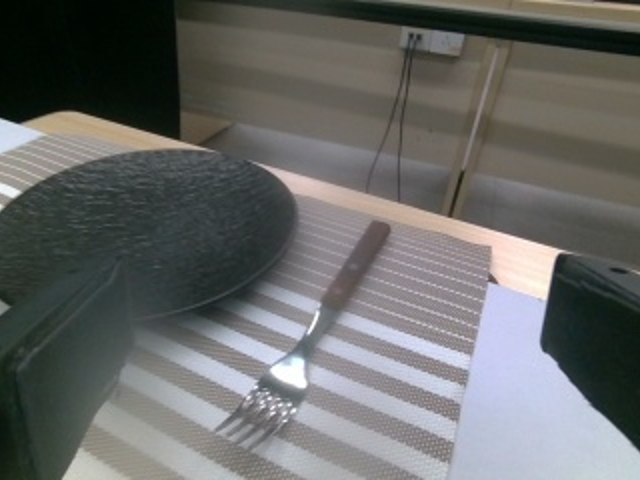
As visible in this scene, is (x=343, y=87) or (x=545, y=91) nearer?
(x=545, y=91)

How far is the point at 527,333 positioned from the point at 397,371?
89 mm

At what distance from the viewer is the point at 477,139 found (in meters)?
1.355

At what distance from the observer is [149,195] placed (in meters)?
0.341

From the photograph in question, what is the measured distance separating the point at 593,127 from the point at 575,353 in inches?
54.05

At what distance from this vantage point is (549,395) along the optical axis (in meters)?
0.228

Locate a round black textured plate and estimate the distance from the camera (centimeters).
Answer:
(145,225), 31.1 centimeters

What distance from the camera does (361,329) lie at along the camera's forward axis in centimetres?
25.6

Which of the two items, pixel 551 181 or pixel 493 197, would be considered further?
pixel 493 197

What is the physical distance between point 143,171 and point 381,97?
1136 millimetres

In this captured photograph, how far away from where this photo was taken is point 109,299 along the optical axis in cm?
7.4

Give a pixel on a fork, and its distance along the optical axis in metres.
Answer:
(315, 331), 0.250 metres

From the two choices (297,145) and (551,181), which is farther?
(297,145)

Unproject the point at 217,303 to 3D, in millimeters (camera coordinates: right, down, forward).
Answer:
(-63, 39, 263)

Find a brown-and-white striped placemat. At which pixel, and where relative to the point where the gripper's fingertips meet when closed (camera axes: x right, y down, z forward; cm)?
(395, 401), offset (3.4, 7.4, 10.5)

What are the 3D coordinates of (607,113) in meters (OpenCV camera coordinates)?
(0.763, -0.339, 1.192)

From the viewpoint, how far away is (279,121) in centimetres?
154.1

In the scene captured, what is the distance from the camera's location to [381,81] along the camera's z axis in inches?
53.02

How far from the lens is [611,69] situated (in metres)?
1.143

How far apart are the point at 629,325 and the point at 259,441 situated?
0.164 m
